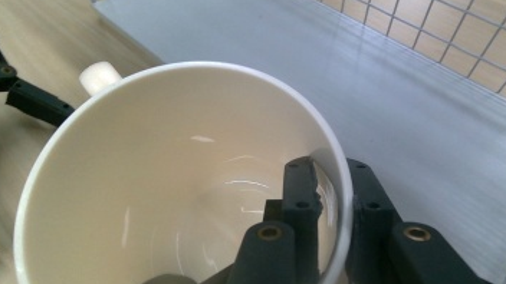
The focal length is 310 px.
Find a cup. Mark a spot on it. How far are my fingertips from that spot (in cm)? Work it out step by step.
Where the fingertips would meet: at (321, 182), depth ≈ 11.2 cm
Cup: at (154, 180), depth ≈ 15.8 cm
Forward = object depth - fingertip depth = 15.8 - 11.2 = 4.6 cm
Right of the fingertips ≈ -8.1 cm
Down from the fingertips ≈ 0.1 cm
Distance = √(forward² + right² + down²) = √(4.6² + (-8.1)² + 0.1²) = 9.3 cm
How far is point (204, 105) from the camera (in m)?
0.143
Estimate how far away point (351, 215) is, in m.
0.084
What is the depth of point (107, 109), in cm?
11.0
